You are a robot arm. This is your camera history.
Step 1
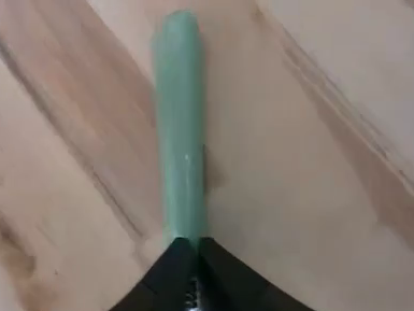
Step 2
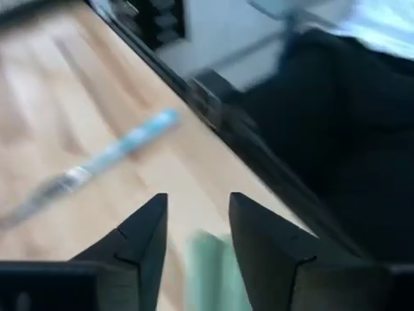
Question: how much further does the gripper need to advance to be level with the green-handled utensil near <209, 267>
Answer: 8.6 cm

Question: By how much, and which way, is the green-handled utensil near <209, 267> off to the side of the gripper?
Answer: 1.6 cm right

